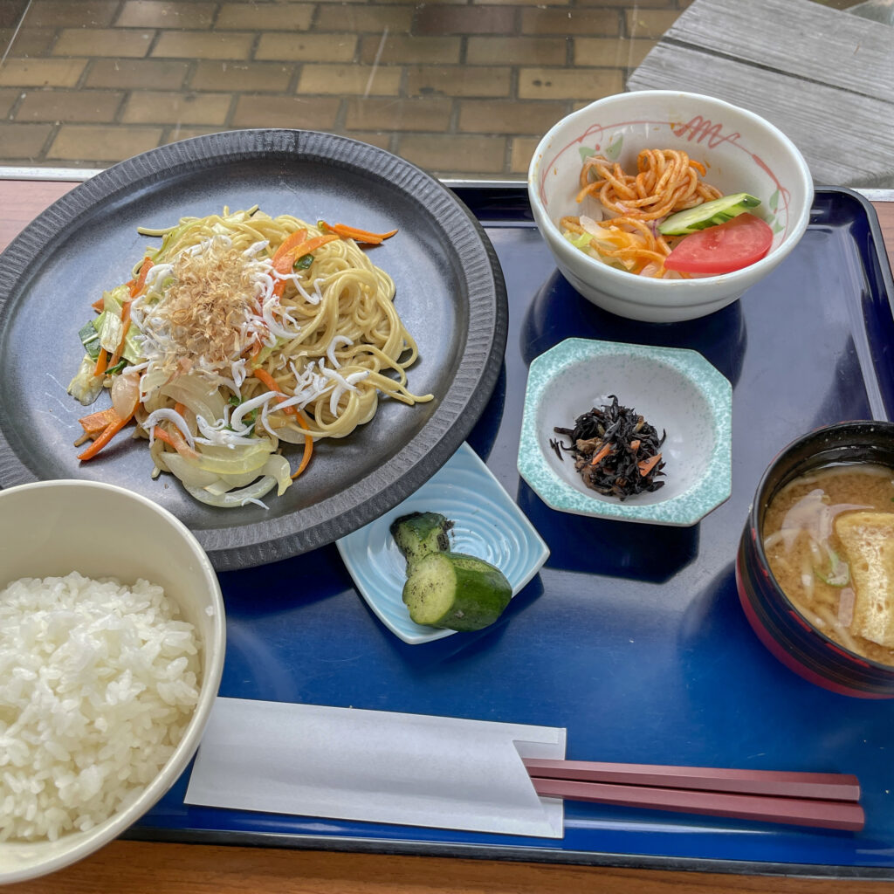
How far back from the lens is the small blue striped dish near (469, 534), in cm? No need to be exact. 47 cm
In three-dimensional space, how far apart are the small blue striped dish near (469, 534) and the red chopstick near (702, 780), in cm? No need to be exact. 13 cm
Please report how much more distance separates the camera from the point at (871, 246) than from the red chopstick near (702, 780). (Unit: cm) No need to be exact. 12 cm
